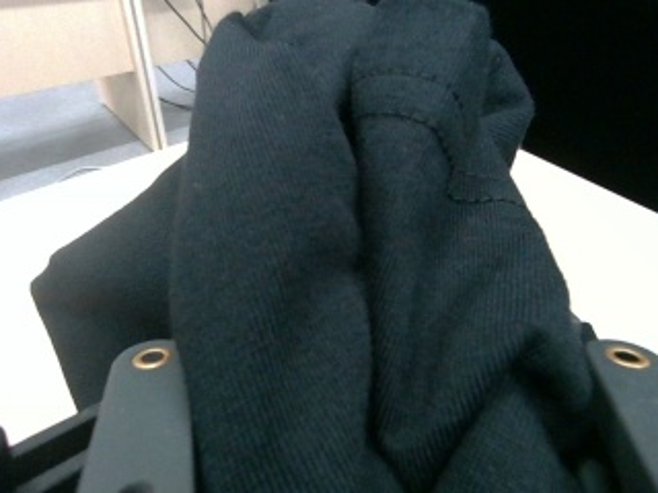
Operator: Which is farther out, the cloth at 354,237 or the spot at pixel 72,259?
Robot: The spot at pixel 72,259, it's more distant.
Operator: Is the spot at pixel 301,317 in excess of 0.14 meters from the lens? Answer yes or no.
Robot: No
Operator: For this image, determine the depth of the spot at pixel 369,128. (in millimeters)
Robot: Looks like 72 millimeters.
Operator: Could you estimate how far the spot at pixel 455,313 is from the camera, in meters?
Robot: Estimated at 0.065 meters.
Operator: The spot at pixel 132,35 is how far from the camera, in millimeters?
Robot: 1478 millimeters or so.
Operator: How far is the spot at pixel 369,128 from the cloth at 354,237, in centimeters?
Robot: That's roughly 1.9 centimeters.
